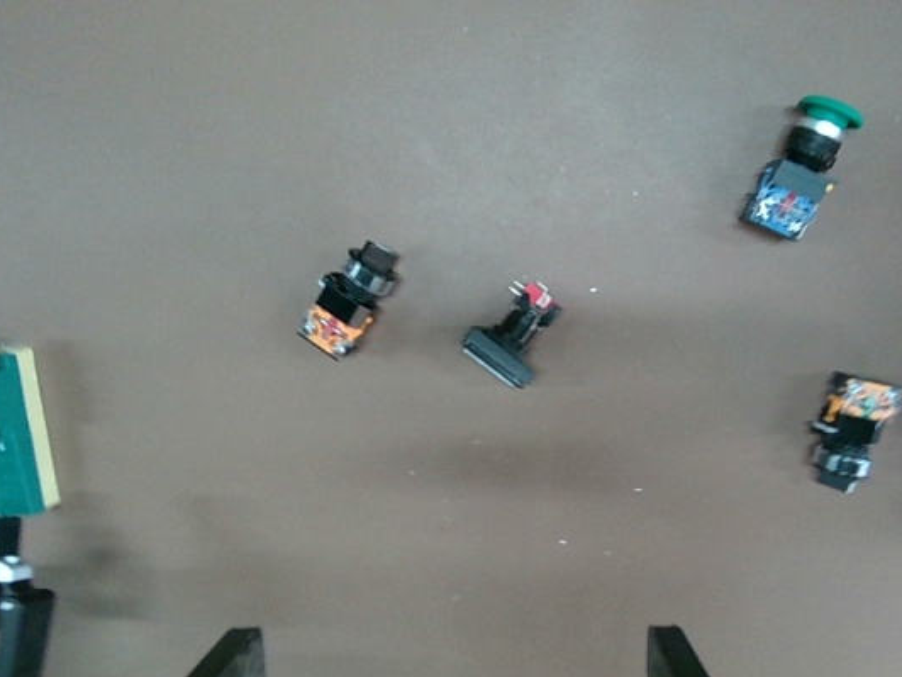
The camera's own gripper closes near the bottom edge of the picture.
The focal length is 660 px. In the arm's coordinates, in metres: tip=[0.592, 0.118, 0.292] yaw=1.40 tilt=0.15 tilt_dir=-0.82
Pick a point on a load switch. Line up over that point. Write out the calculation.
Load switch: pixel (4, 433)
Spot straight below the gripper: (519, 394)
Offset right in the image ≈ -0.359 m
Offset up in the image ≈ -0.022 m
Image right, in the arm's axes = (cos(yaw), sin(yaw)) = (cos(1.40), sin(1.40)) = (0.170, 0.985)
Image up, in the arm's axes = (-sin(yaw), cos(yaw)) = (-0.985, 0.170)
Move = offset right × image right + offset up × image up = -0.359 × (0.170, 0.985) + (-0.022) × (-0.985, 0.170) = (-0.039, -0.357) m
Target = tip + move = (0.592, 0.118) + (-0.039, -0.357) = (0.553, -0.239) m
Length of the move = √((-0.039)² + (-0.357)²) = 0.359 m
Lined up before the move (within 0.02 m)? 0.359 ≥ 0.02, so no
